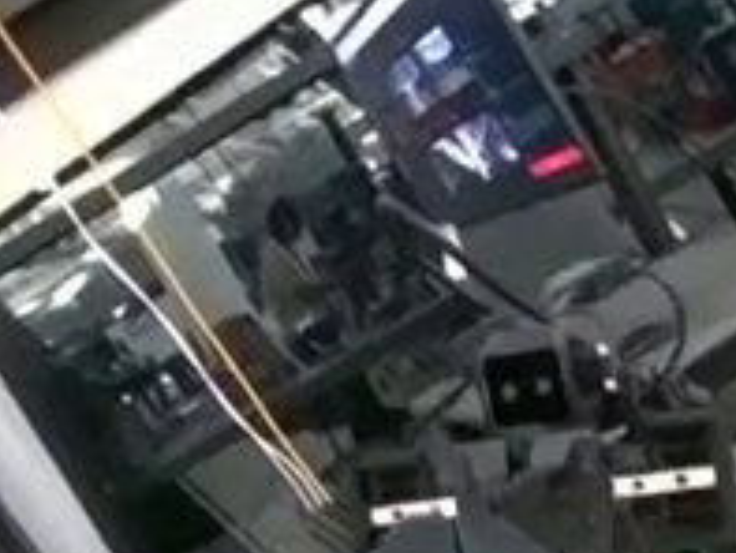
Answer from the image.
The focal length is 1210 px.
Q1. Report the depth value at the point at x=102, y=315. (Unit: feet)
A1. Close to 12.2 ft.

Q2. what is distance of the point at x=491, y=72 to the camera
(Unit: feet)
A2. About 4.5 ft.

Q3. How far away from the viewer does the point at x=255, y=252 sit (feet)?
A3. Roughly 12.0 ft from the viewpoint.

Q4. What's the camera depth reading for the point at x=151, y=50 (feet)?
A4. The camera is 11.8 ft from the point at x=151, y=50.

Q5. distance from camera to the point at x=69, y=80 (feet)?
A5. Depth: 11.9 ft.

